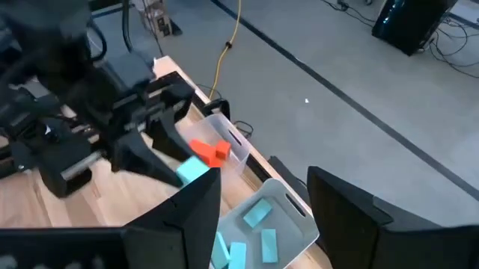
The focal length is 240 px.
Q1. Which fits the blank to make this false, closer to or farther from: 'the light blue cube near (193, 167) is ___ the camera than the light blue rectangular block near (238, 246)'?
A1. farther from

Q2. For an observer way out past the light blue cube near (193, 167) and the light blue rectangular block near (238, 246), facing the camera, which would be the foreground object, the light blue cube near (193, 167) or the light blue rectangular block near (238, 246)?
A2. the light blue rectangular block

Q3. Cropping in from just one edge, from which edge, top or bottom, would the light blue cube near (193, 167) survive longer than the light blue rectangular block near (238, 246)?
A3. bottom

